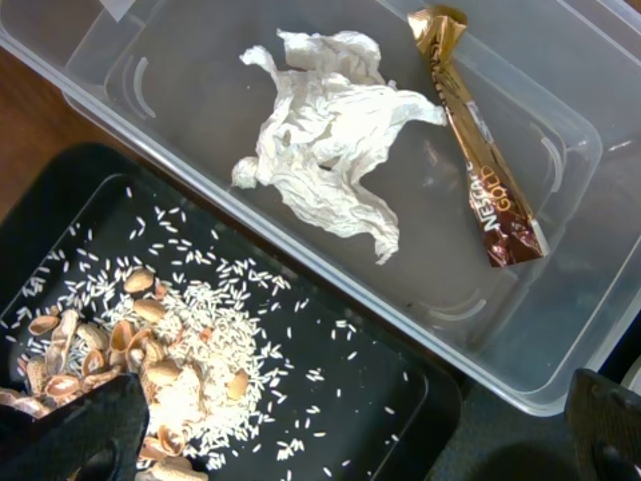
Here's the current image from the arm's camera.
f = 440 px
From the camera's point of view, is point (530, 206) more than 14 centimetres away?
yes
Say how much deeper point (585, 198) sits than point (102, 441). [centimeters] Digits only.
19.6
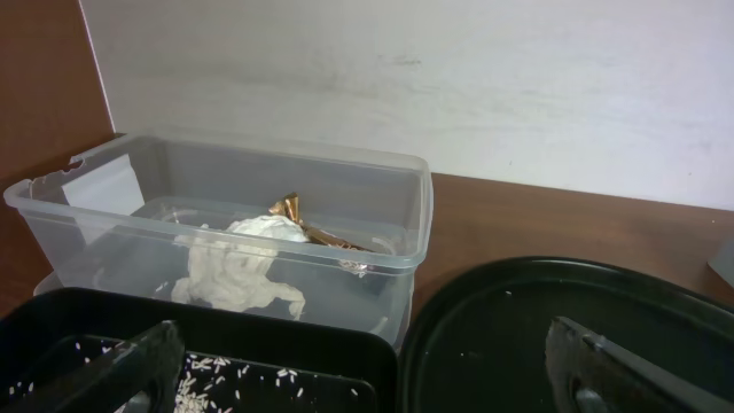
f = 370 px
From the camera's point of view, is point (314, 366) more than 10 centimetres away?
yes
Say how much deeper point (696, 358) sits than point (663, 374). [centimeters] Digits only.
25.0
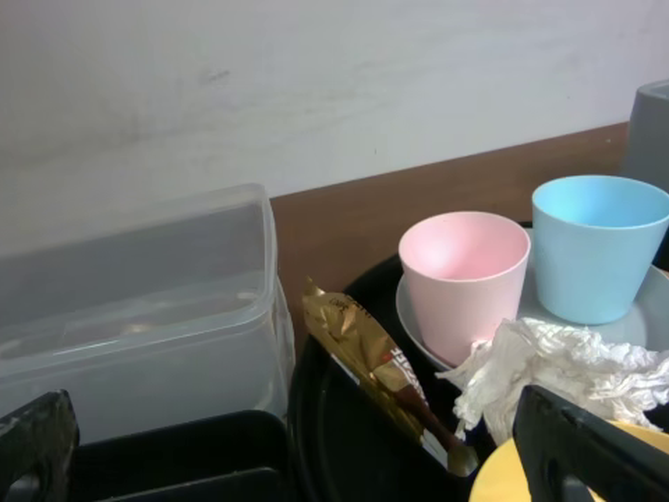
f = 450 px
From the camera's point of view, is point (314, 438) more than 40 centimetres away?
no
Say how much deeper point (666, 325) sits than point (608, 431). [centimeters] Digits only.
23.1
